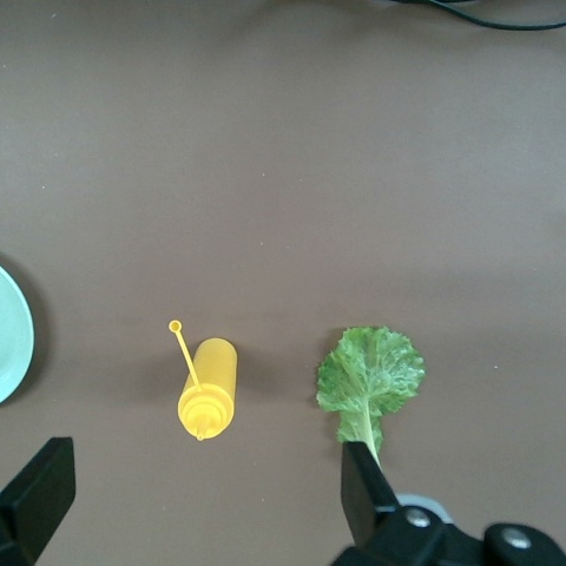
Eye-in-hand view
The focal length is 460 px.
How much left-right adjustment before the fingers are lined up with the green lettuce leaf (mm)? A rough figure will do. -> 160 right
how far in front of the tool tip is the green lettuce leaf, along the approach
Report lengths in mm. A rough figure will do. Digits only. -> 332
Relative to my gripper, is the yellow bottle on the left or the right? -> left
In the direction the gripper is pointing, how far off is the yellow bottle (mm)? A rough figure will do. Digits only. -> 205
